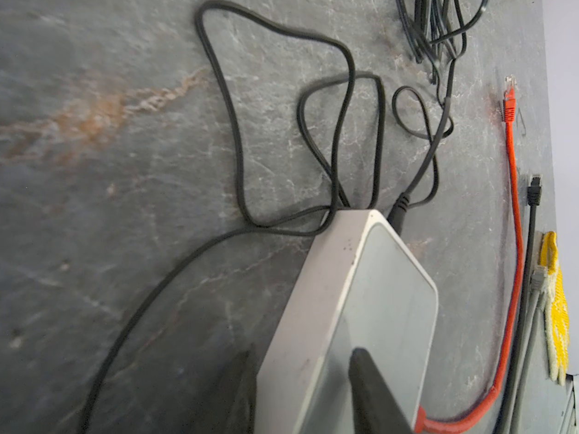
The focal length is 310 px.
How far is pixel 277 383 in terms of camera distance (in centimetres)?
9.6

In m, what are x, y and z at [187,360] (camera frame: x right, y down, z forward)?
(-0.028, 0.037, 0.090)

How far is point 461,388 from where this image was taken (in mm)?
222

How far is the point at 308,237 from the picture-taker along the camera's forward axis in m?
0.122

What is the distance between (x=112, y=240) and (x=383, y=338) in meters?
0.092

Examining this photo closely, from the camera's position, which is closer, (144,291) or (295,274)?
(144,291)

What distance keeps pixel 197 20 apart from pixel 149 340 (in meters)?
0.086

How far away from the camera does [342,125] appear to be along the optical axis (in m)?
0.136

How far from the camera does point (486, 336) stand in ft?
0.853

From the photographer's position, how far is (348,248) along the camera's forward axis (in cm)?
10.7

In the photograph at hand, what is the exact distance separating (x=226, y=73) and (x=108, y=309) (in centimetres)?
7.1

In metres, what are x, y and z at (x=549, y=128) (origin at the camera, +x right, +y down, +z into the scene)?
(0.444, -0.143, 0.511)

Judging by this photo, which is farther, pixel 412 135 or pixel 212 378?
pixel 412 135

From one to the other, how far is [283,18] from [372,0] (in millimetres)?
71

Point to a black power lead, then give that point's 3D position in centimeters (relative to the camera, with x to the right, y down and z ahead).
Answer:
(400,208), at (5.9, -0.5, 16.4)

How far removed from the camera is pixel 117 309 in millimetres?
78

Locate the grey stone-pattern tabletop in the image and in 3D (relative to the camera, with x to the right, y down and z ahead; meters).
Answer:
(40,113), at (-0.054, -0.021, 0.068)

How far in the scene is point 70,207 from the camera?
0.071 metres

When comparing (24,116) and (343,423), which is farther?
(343,423)
